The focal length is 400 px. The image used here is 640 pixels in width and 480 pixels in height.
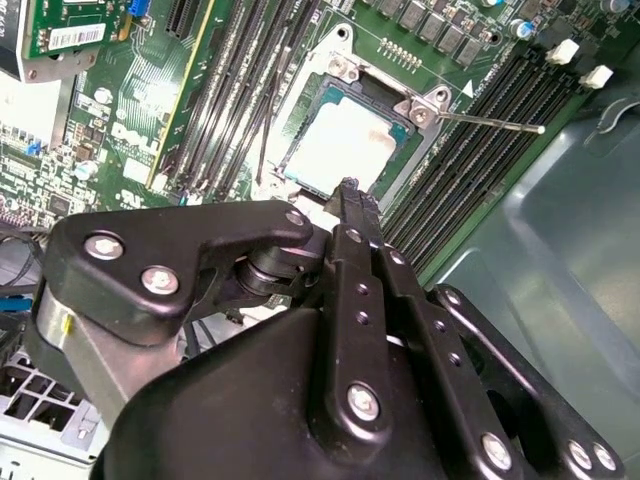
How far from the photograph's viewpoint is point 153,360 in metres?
0.067

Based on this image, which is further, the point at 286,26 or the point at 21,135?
the point at 21,135

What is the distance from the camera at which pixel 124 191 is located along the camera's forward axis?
22.9 cm

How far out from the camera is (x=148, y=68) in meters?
0.193

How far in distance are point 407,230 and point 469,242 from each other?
0.037 metres

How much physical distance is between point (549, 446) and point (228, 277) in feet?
0.274

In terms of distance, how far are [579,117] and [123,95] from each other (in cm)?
22.9

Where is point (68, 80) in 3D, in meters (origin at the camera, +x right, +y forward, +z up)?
(-0.123, 0.193, 0.077)

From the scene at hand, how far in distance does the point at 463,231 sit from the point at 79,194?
0.740 feet

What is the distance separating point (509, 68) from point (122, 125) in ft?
0.639

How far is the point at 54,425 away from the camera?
0.753 ft

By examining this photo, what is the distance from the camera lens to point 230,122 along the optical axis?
0.662ft

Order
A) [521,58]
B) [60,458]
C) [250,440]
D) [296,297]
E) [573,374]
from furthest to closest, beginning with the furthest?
[60,458] → [521,58] → [573,374] → [296,297] → [250,440]

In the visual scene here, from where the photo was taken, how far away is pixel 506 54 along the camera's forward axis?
182 millimetres

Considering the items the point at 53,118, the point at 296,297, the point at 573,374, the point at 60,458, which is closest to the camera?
the point at 296,297

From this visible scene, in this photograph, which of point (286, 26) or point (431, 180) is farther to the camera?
point (431, 180)

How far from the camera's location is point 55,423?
231 millimetres

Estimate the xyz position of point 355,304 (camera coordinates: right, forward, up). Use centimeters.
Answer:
(0.8, 8.5, -1.4)

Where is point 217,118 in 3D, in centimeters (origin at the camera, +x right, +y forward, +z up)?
(-5.1, 20.0, 6.0)

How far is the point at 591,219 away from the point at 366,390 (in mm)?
149

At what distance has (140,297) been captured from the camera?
6.4cm

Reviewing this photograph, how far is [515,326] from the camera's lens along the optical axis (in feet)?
0.569

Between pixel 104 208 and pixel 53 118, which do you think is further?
pixel 104 208
